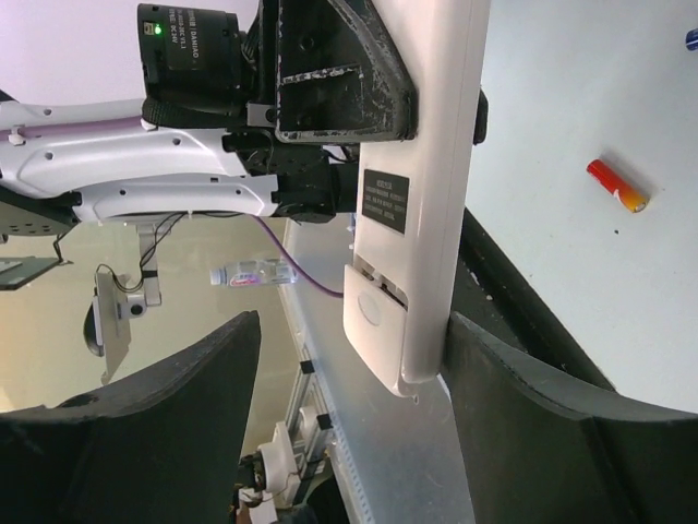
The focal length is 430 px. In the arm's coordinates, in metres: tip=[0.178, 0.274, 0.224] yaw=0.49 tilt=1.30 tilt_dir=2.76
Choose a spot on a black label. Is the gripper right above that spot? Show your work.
Black label: pixel (386, 191)
Spot straight below the gripper: (371, 311)
Error right in the picture ≈ 0.011 m
Error up in the picture ≈ 0.042 m
Picture right, in the arm's axes = (cos(yaw), sin(yaw)) = (cos(0.49), sin(0.49)) = (0.882, 0.471)
Picture up, in the arm's axes = (-sin(yaw), cos(yaw)) = (-0.471, 0.882)
Move = error right · picture right + error up · picture up = 0.011 · (0.882, 0.471) + 0.042 · (-0.471, 0.882) = (-0.010, 0.042) m
Target = tip + move = (0.178, 0.274) + (-0.010, 0.042) = (0.168, 0.316) m
Length of the move = √((-0.010)² + 0.042²) = 0.043 m
Lined up (within 0.02 m)? 0.043 ≥ 0.02, so no
